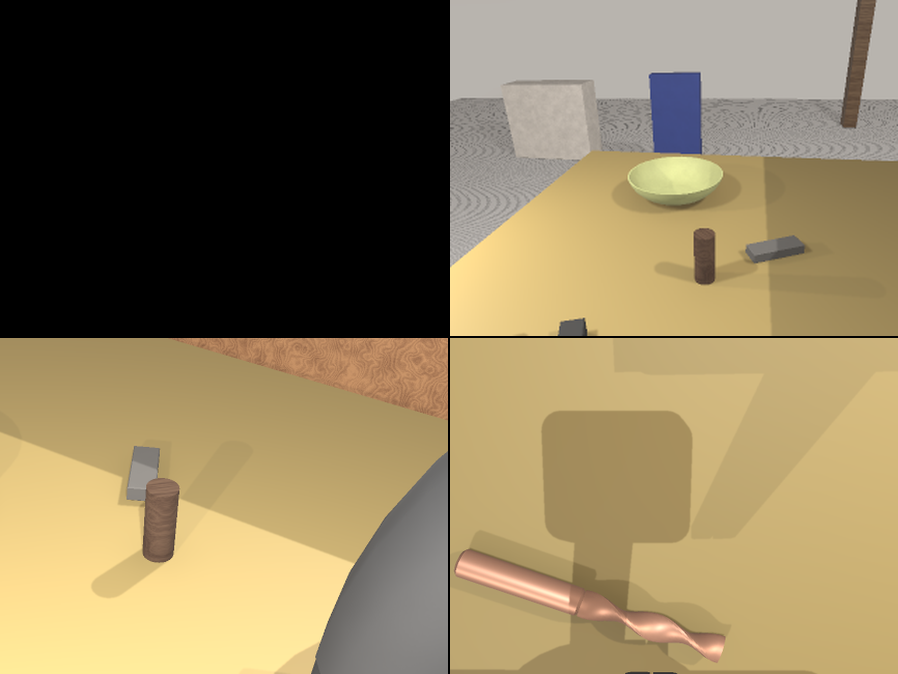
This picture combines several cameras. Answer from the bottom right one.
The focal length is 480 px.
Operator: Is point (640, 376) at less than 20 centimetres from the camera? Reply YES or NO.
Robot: YES
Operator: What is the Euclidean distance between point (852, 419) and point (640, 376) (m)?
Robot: Approximately 0.070 metres
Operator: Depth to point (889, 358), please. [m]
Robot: Approximately 0.152 metres
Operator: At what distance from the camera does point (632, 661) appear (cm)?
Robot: Approximately 18.2 centimetres
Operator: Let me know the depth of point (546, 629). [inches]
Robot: Approximately 7.0 inches
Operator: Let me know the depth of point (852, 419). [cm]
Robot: Approximately 15.8 centimetres
